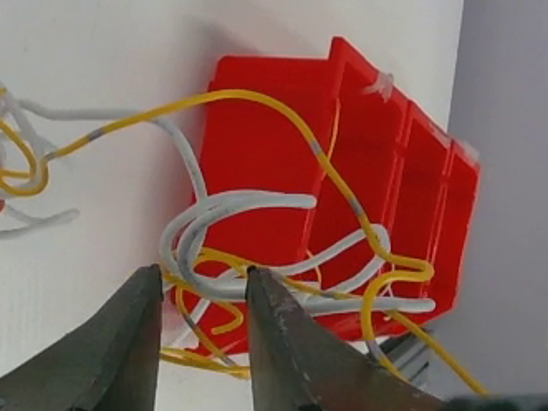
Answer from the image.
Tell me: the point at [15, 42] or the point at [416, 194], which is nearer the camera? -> the point at [15, 42]
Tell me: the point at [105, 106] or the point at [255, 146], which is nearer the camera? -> the point at [105, 106]
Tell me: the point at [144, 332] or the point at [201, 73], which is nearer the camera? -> the point at [144, 332]
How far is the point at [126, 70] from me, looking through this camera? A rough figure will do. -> 31 centimeters
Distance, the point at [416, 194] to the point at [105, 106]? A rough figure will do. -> 31 centimeters
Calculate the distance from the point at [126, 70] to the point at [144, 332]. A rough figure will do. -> 22 centimeters
